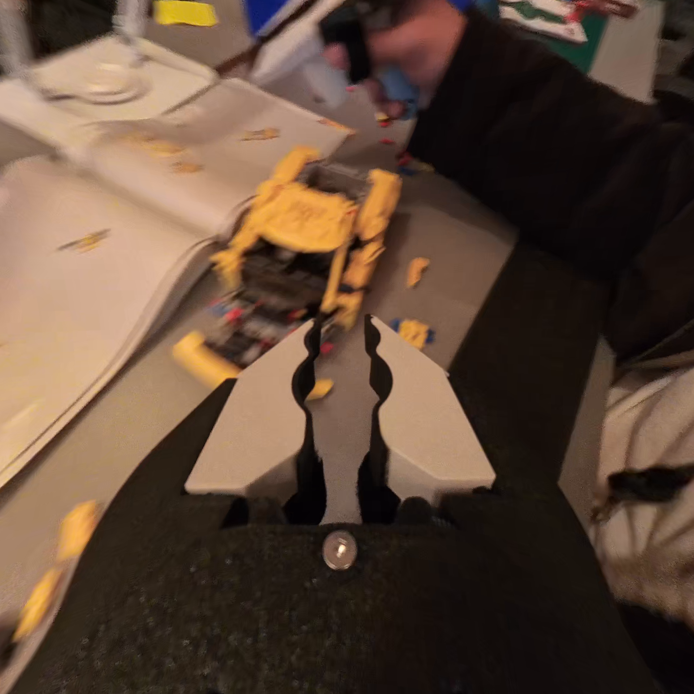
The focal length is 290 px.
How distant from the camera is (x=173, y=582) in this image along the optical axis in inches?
1.80

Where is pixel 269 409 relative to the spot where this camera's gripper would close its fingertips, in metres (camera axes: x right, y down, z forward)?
(-0.022, 0.032, -0.070)

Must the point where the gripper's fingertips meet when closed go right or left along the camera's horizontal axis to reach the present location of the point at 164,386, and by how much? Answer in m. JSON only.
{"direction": "left", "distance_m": 0.141}

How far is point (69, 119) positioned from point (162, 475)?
0.472 m

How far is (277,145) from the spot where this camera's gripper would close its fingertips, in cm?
31.8

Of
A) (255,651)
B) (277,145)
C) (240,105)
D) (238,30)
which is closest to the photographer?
(255,651)

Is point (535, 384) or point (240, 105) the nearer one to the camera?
point (535, 384)

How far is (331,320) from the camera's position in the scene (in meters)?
0.237

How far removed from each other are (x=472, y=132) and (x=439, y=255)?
0.357 feet

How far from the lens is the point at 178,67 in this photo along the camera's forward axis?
394 millimetres

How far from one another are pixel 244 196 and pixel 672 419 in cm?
39.5

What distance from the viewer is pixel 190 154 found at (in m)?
0.304

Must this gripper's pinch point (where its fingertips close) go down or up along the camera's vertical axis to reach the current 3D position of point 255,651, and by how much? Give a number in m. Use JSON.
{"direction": "down", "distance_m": 0.056}

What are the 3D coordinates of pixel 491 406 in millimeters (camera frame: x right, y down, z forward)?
(112, 46, 225)

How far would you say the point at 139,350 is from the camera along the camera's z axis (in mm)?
234

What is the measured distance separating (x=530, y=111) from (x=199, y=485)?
34.8cm

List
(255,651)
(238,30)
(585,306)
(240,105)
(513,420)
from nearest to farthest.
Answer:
(255,651), (513,420), (585,306), (240,105), (238,30)

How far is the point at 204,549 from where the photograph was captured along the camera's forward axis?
0.050m

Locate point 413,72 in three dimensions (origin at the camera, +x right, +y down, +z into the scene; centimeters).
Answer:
(5.7, -23.3, 24.8)

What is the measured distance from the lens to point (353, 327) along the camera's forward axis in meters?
0.265

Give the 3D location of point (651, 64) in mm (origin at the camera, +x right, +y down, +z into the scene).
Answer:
(629, -583, 602)

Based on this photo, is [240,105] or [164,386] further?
[240,105]

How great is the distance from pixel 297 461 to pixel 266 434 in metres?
0.011

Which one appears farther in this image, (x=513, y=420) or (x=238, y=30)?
(x=238, y=30)

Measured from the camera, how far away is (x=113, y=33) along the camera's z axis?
406 millimetres

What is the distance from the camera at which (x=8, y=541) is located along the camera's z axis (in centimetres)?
17.7

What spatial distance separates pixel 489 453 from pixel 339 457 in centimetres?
16.4
